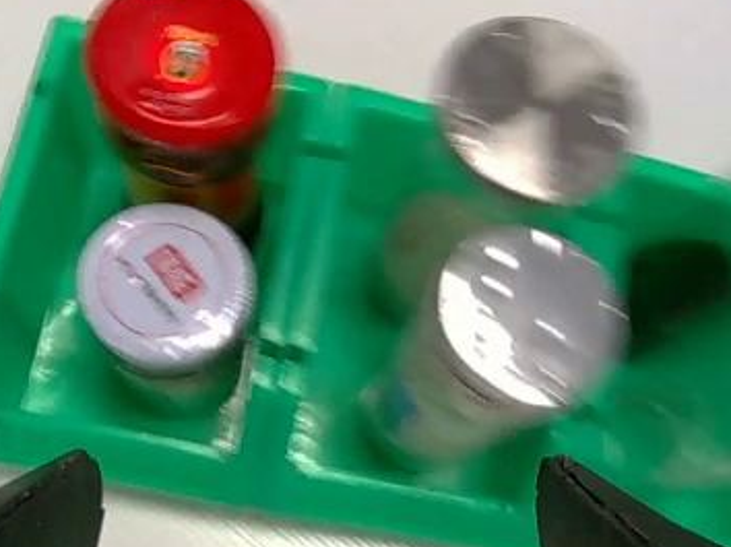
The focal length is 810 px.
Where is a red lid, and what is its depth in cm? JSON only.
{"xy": [178, 46], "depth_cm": 27.0}
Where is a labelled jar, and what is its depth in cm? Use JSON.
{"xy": [166, 273], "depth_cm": 29.0}
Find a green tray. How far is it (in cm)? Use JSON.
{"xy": [283, 453], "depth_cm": 32.5}
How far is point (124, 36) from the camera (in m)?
0.268
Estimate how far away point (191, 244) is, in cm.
29.5
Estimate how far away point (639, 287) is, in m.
0.399
